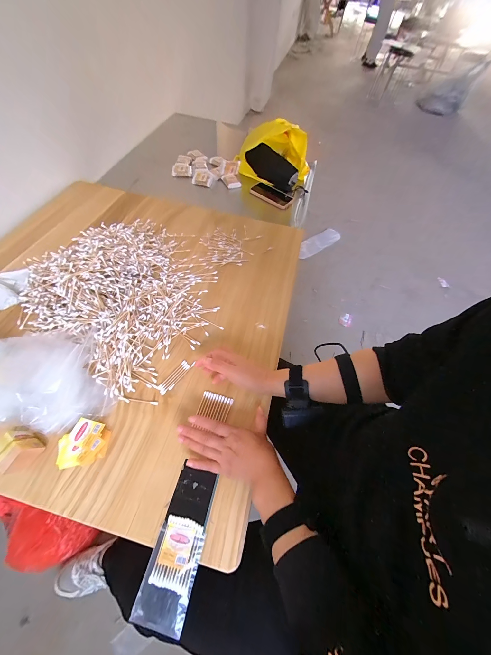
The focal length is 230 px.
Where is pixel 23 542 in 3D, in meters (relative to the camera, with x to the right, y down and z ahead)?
(-0.569, 0.551, 0.584)

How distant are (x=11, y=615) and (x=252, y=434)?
107.3 cm

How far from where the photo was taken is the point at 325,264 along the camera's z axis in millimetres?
1441

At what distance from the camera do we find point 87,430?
0.369 meters

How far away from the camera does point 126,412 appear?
0.407 meters

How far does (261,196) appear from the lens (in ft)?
2.934

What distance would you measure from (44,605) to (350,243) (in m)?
2.201

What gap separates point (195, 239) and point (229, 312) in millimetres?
269

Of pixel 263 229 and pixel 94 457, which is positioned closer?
pixel 94 457

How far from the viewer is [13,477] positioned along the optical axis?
0.345 meters

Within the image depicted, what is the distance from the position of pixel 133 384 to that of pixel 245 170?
954 mm

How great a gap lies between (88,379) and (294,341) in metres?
0.899

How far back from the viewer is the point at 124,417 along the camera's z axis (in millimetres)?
403

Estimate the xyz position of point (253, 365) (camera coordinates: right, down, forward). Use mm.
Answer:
(14, 64, 389)

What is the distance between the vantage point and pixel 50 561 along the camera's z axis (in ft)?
1.946

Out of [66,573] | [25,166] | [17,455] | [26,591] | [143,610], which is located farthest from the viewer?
[25,166]

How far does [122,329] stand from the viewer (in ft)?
1.499

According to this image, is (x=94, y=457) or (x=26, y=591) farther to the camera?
(x=26, y=591)

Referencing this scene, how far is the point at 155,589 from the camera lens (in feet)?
0.964

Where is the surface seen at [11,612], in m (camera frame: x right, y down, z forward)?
(-0.717, 0.872, 0.698)

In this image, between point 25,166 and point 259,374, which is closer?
point 259,374

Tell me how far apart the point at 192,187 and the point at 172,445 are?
3.060ft

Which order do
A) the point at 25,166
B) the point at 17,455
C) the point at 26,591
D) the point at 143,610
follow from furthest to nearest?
the point at 25,166
the point at 26,591
the point at 17,455
the point at 143,610
